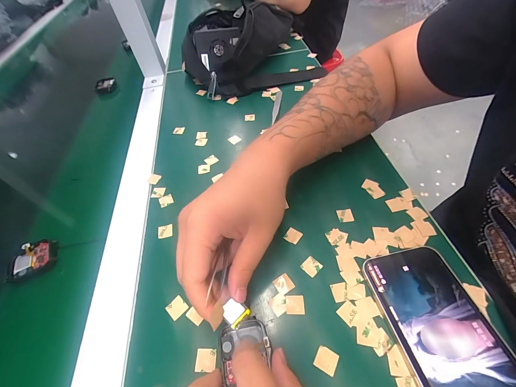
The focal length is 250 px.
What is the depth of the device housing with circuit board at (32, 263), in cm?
26.1
